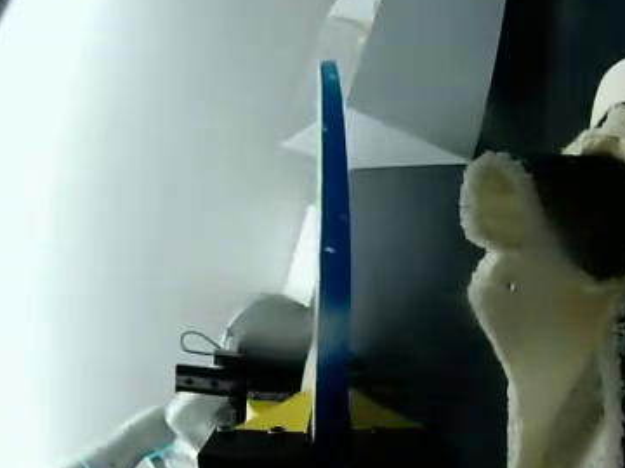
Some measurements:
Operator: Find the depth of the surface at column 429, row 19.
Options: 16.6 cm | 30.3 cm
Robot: 30.3 cm
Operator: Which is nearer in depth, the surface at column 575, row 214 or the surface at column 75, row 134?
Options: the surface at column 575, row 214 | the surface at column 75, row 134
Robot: the surface at column 575, row 214
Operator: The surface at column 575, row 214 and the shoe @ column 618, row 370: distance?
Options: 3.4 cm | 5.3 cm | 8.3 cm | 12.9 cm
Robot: 5.3 cm
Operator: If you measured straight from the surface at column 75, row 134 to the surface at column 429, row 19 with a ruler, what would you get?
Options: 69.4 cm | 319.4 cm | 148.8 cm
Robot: 148.8 cm
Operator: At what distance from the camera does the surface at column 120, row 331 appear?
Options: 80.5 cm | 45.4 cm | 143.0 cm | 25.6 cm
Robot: 143.0 cm
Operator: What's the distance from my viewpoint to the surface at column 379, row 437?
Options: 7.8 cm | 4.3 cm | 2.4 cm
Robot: 7.8 cm
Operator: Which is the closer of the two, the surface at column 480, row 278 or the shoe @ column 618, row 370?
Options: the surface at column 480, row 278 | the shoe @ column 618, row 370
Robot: the shoe @ column 618, row 370
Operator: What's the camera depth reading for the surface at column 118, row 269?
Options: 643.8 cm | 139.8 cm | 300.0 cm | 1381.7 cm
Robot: 139.8 cm
